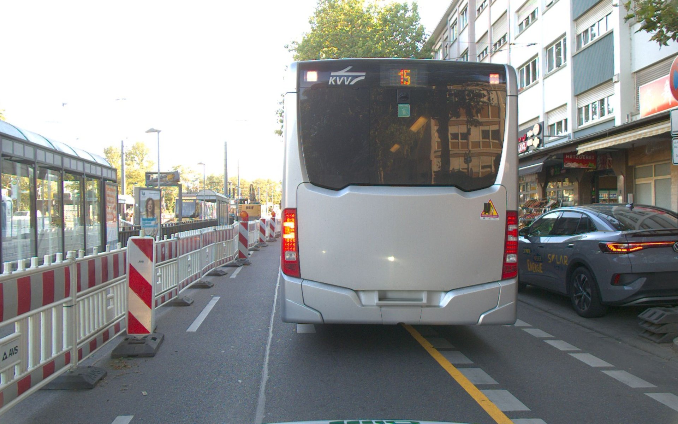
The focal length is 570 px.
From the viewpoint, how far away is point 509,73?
5.84 m

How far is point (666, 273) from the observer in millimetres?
7352

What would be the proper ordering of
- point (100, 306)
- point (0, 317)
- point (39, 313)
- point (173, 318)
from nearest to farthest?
point (0, 317) → point (39, 313) → point (100, 306) → point (173, 318)

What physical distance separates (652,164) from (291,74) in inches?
622

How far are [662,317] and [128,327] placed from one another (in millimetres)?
6220

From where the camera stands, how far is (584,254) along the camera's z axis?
27.6 ft

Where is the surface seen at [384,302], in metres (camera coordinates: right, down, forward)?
(0.40, 0.90, 5.72)

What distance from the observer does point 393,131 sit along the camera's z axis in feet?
18.9

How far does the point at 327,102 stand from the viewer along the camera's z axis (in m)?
5.76

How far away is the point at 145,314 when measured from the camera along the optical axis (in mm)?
6272

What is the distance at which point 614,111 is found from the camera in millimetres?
19390

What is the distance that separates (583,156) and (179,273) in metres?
15.5

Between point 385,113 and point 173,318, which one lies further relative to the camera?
point 173,318

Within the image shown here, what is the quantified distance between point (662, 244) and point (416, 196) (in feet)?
13.2

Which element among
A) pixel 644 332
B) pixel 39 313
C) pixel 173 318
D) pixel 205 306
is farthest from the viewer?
pixel 205 306

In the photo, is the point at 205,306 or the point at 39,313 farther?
the point at 205,306

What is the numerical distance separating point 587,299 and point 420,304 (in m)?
3.91

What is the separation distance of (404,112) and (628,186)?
15789 millimetres

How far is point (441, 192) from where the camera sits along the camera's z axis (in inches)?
227

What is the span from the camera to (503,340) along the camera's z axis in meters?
6.56

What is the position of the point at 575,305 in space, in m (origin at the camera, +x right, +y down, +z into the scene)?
(3.67, 1.48, 9.08)

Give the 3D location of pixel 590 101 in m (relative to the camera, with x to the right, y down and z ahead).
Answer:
(9.17, -3.81, 21.26)

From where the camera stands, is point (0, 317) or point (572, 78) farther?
point (572, 78)
